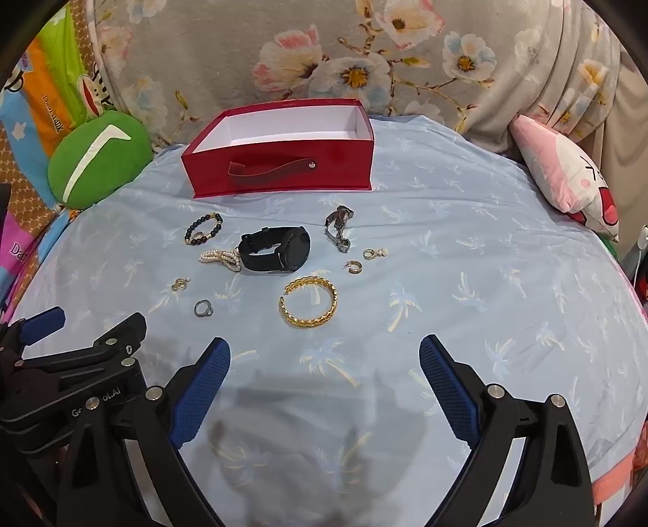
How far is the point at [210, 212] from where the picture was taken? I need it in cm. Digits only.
36.9
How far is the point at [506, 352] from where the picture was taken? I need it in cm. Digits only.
20.2
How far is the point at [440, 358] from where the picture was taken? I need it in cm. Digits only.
9.1
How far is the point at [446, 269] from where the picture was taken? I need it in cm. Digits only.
28.0
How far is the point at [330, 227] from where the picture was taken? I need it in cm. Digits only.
33.3
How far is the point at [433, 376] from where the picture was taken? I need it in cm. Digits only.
9.5
